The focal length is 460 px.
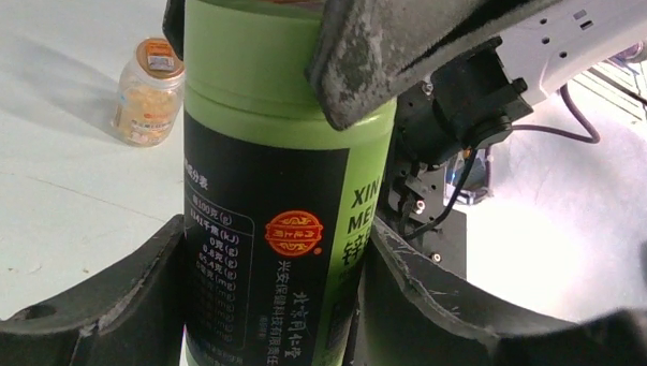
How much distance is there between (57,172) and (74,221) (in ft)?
0.14

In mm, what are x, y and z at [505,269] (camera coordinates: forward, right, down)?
(537, 202, 97)

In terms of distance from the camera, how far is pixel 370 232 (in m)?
0.13

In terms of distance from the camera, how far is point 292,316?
11.2 cm

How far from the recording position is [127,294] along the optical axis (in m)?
0.08

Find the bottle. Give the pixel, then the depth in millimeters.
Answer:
[289, 208], 98 millimeters

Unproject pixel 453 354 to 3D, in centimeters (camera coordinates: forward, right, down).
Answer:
(7.0, 1.9, 2.5)

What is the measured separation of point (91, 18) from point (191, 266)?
39.6 cm

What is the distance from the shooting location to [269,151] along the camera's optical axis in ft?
0.30

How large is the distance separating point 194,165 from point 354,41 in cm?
4.9

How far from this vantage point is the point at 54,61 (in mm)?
381

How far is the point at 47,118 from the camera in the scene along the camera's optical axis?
0.36 metres

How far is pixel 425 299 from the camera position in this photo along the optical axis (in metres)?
0.09

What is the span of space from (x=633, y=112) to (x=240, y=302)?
37.46 inches

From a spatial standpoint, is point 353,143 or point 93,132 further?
point 93,132

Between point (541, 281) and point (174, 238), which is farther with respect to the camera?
point (541, 281)

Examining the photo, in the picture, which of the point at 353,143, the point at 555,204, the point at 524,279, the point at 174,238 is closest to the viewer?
the point at 353,143

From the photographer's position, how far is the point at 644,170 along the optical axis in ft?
2.57
